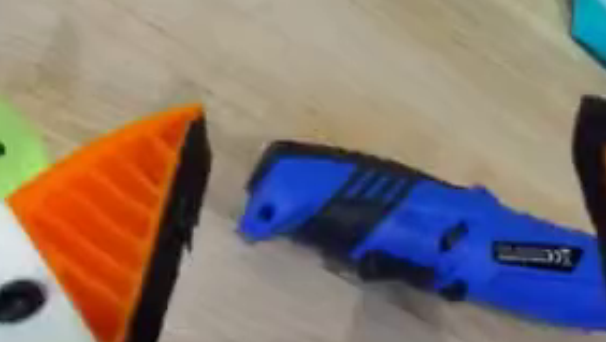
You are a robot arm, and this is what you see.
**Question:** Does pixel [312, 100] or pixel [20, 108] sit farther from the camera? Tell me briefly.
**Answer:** pixel [312, 100]

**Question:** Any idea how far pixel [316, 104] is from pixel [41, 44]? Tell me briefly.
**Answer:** approx 12.4 centimeters

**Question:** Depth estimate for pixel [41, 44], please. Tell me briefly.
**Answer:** 33.4 centimeters, roughly.

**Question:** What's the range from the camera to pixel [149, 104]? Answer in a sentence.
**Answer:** It's roughly 34.5 centimeters from the lens.

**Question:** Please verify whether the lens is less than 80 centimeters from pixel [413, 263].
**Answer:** Yes.

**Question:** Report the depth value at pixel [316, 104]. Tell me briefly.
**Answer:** Roughly 37.5 centimeters.

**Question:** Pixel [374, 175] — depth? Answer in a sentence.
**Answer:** Pixel [374, 175] sits about 33.8 centimeters away.

